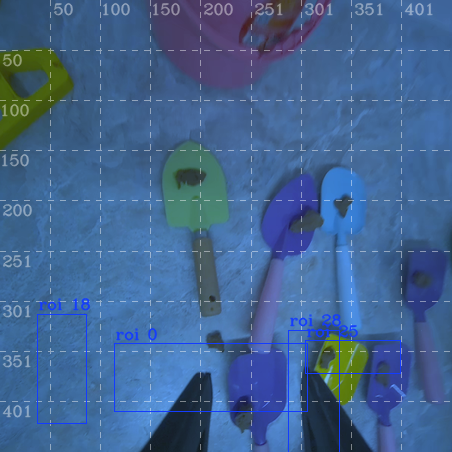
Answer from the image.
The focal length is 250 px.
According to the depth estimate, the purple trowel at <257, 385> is 29.3 cm from the camera.
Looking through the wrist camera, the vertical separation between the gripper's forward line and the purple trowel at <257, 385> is 18.7 cm down.
